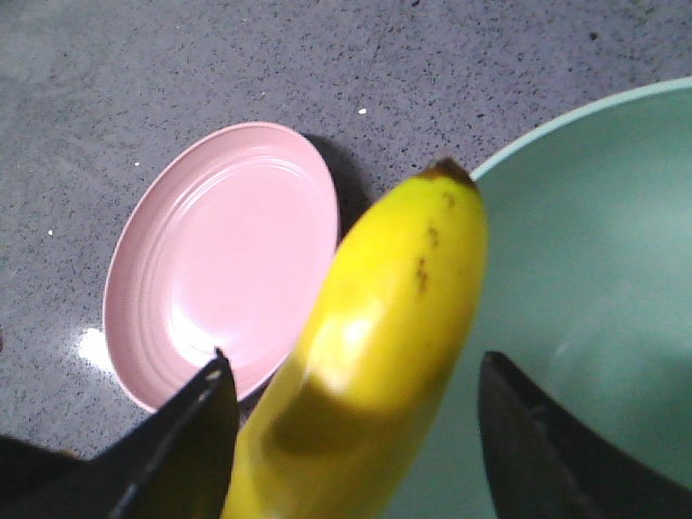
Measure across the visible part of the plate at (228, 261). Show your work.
Actual size: about 19.7 cm
Opposite edges: (152, 410), (283, 126)
Apparent size = sqrt((283 - 152)^2 + (410 - 126)^2) = 313 px
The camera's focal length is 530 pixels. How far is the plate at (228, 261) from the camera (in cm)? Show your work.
Depth = focal length * actual size / apparent size = 530 * 19.7 / 313 = 33.4 cm
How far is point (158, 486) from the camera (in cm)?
7.2
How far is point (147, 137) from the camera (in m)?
0.479
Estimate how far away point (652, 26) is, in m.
0.274
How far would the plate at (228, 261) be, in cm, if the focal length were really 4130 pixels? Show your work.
Depth = focal length * actual size / apparent size = 4130 * 19.7 / 313 = 259.9 cm
